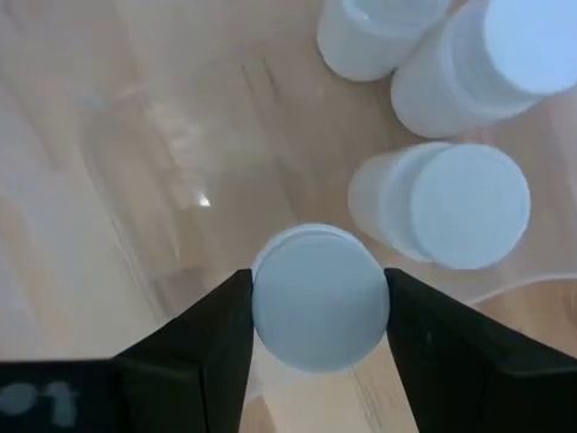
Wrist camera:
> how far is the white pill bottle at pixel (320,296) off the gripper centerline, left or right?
0.002 m left
